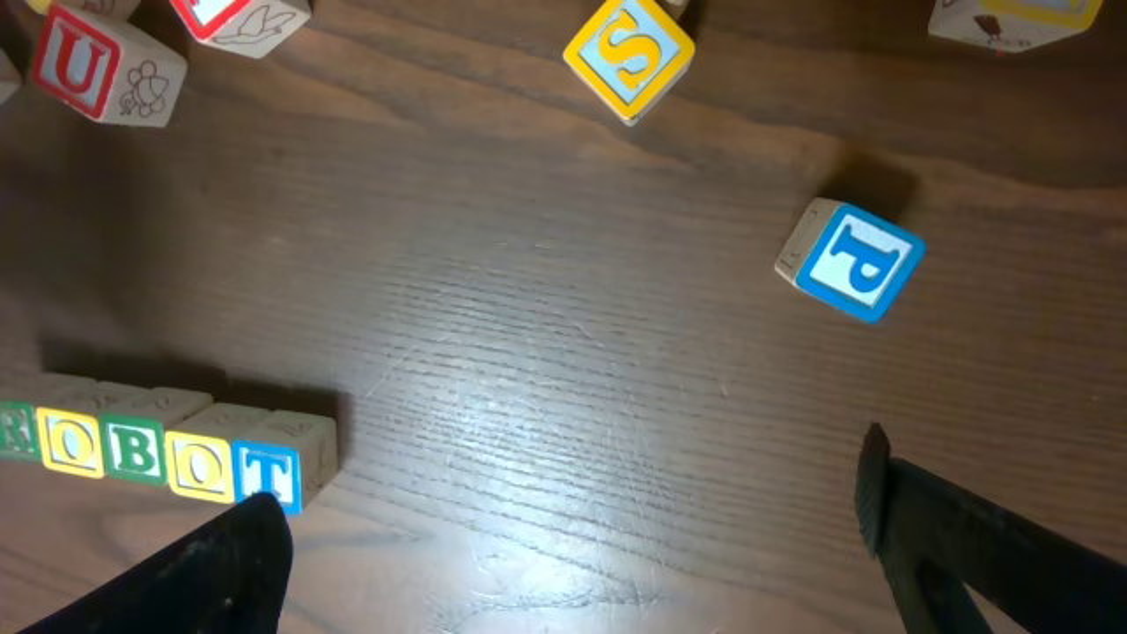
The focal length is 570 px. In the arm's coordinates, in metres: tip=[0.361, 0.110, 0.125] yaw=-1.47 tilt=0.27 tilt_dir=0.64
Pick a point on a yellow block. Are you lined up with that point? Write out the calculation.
Yellow block: at (67, 430)
Going straight down, the gripper lands at: (607, 337)
Offset right in the picture ≈ -0.224 m
Offset up in the picture ≈ -0.044 m
Picture right, in the arm's axes = (cos(yaw), sin(yaw)) = (cos(-1.47), sin(-1.47)) = (0.101, -0.995)
Picture up, in the arm's axes = (-sin(yaw), cos(yaw)) = (0.995, 0.101)
Move = offset right × picture right + offset up × picture up = -0.224 × (0.101, -0.995) + (-0.044) × (0.995, 0.101) = (-0.066, 0.218) m
New position = tip + move = (0.361, 0.110) + (-0.066, 0.218) = (0.295, 0.328) m
Length of the move = √((-0.066)² + 0.218²) = 0.228 m
Lined up (within 0.02 m)? 0.228 ≥ 0.02, so no
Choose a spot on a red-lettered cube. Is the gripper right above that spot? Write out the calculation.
Red-lettered cube: at (108, 69)
Going straight down, the gripper lands at: (607, 337)
Offset right in the picture ≈ -0.171 m
Offset up in the picture ≈ 0.096 m
Picture right, in the arm's axes = (cos(yaw), sin(yaw)) = (cos(-1.47), sin(-1.47)) = (0.101, -0.995)
Picture up, in the arm's axes = (-sin(yaw), cos(yaw)) = (0.995, 0.101)
Move = offset right × picture right + offset up × picture up = -0.171 × (0.101, -0.995) + 0.096 × (0.995, 0.101) = (0.078, 0.180) m
New position = tip + move = (0.361, 0.110) + (0.078, 0.180) = (0.439, 0.290) m
Length of the move = √(0.078² + 0.180²) = 0.196 m
Lined up (within 0.02 m)? 0.196 ≥ 0.02, so no
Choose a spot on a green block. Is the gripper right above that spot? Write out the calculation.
Green block: at (131, 434)
Going straight down, the gripper lands at: (607, 337)
Offset right in the picture ≈ -0.194 m
Offset up in the picture ≈ -0.044 m
Picture right, in the arm's axes = (cos(yaw), sin(yaw)) = (cos(-1.47), sin(-1.47)) = (0.101, -0.995)
Picture up, in the arm's axes = (-sin(yaw), cos(yaw)) = (0.995, 0.101)
Move = offset right × picture right + offset up × picture up = -0.194 × (0.101, -0.995) + (-0.044) × (0.995, 0.101) = (-0.063, 0.189) m
New position = tip + move = (0.361, 0.110) + (-0.063, 0.189) = (0.298, 0.299) m
Length of the move = √((-0.063)² + 0.189²) = 0.199 m
Lined up (within 0.02 m)? 0.199 ≥ 0.02, so no
